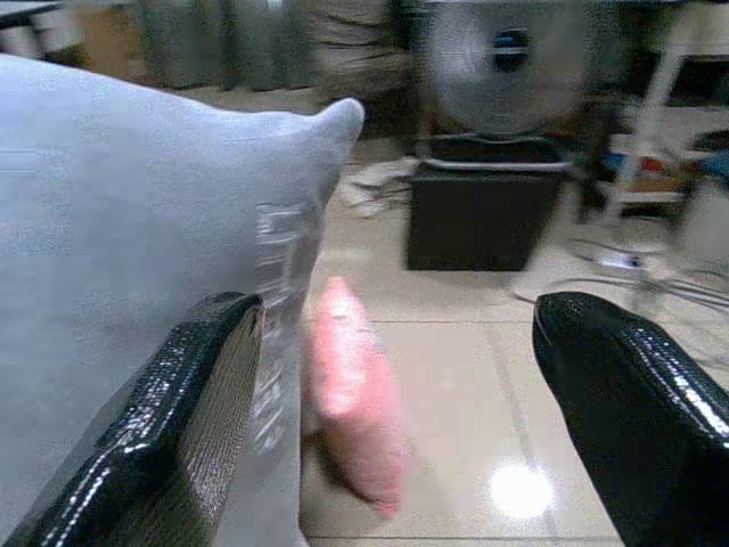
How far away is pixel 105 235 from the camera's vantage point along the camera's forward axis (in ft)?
0.508

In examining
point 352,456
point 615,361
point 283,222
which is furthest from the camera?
point 352,456

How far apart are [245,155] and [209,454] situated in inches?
5.43

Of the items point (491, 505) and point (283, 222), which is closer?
point (283, 222)

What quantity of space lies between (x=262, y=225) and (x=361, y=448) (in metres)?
0.548

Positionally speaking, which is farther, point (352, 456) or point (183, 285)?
point (352, 456)

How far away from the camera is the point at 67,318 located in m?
0.152

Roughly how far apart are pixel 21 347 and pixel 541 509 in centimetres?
87.6

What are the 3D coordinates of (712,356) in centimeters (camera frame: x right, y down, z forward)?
(80.5, 19.8, 106.7)

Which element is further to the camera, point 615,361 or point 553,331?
point 553,331

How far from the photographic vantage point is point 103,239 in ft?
0.507

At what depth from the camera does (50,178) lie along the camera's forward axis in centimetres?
16.1

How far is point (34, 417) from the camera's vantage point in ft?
0.526

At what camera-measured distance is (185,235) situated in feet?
0.549

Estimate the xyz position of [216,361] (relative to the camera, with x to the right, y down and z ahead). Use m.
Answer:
(-0.023, 0.014, 0.071)

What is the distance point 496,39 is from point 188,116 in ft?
3.405

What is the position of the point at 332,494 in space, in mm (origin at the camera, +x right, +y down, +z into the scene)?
(-59, 408, 842)

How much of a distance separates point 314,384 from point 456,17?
0.879 meters

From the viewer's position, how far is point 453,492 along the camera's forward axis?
0.841 meters

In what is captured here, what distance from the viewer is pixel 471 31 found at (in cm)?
104.7

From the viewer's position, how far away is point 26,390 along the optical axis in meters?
0.163

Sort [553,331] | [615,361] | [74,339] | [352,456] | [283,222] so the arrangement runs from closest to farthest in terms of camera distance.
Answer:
[615,361] < [553,331] < [74,339] < [283,222] < [352,456]

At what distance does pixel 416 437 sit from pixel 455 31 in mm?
899
